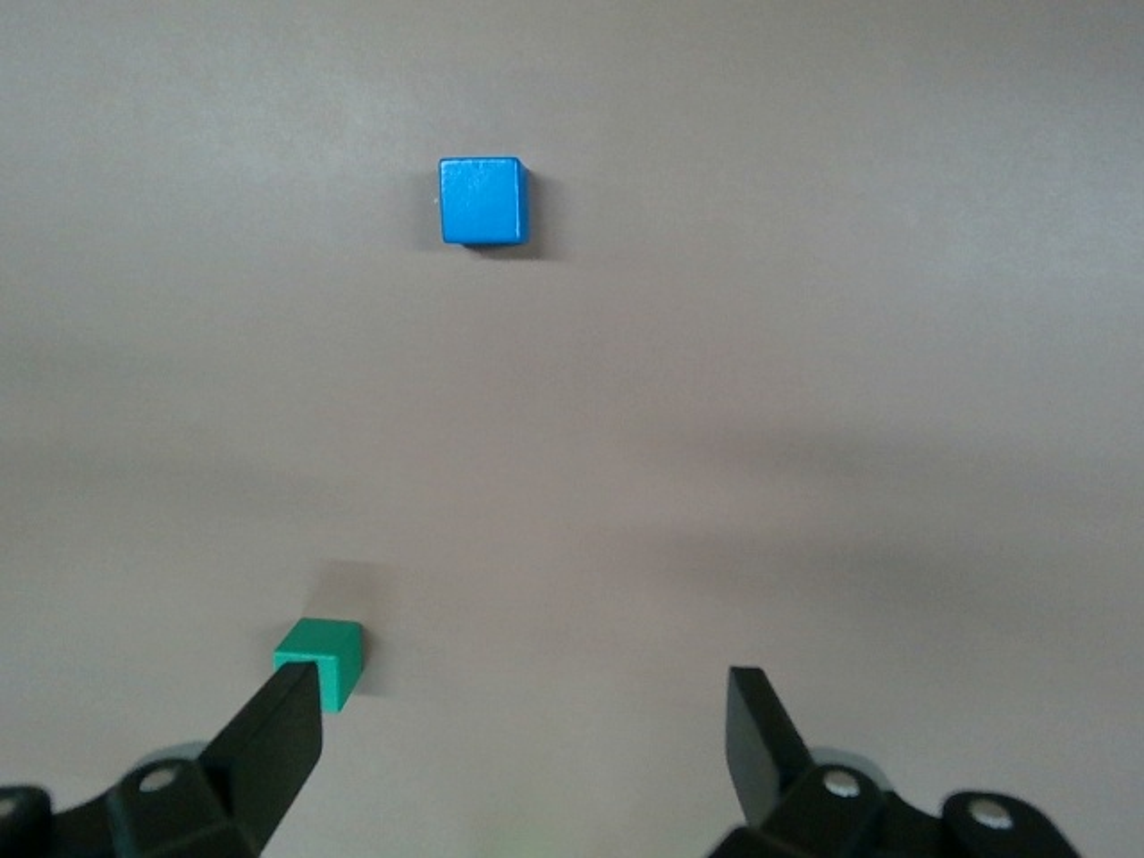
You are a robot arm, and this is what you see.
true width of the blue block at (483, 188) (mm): 52
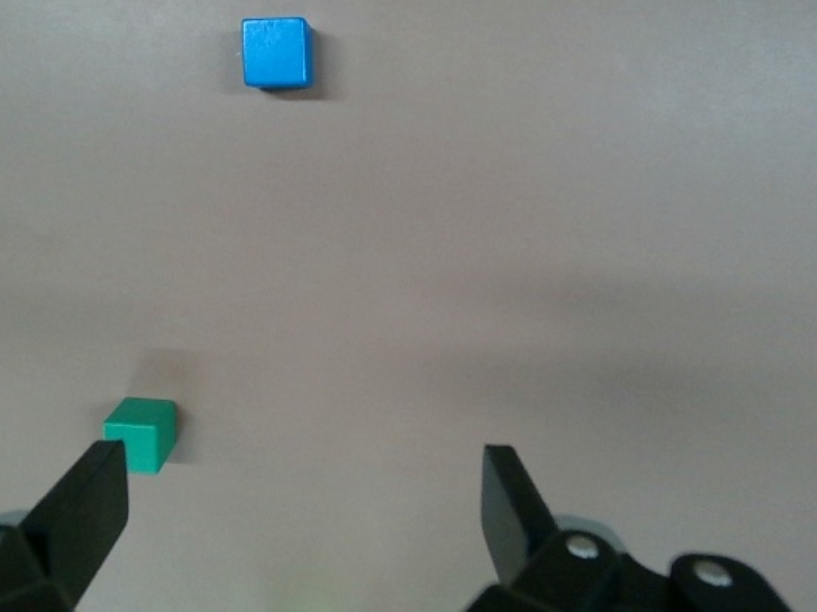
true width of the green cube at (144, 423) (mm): 63
